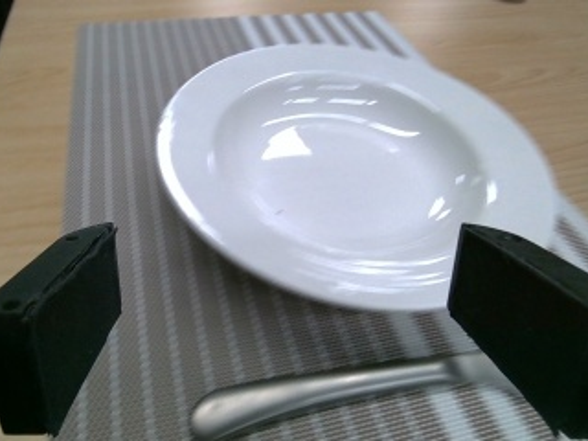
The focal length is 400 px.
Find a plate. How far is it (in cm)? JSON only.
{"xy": [357, 173], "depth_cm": 24.5}
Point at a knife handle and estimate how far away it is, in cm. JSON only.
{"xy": [339, 394], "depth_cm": 16.0}
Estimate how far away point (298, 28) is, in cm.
38.5
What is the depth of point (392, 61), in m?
0.280
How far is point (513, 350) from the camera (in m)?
0.076
